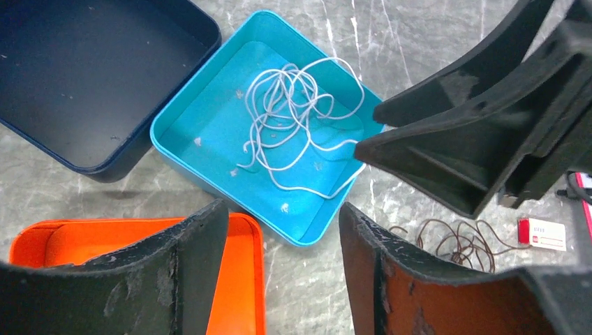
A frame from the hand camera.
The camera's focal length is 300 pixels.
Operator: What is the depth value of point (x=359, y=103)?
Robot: Relative to the camera, point (x=359, y=103) sits at a depth of 35.6 cm.
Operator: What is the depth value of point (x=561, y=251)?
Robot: Relative to the camera, point (x=561, y=251) sits at a depth of 44.8 cm.
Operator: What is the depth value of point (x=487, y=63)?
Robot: Relative to the camera, point (x=487, y=63) sits at a depth of 17.7 cm.
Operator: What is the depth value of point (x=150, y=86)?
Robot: Relative to the camera, point (x=150, y=86) sits at a depth of 31.4 cm.
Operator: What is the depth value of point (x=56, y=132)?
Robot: Relative to the camera, point (x=56, y=132) sits at a depth of 28.1 cm.
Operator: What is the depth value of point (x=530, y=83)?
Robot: Relative to the camera, point (x=530, y=83) sits at a depth of 11.7 cm.
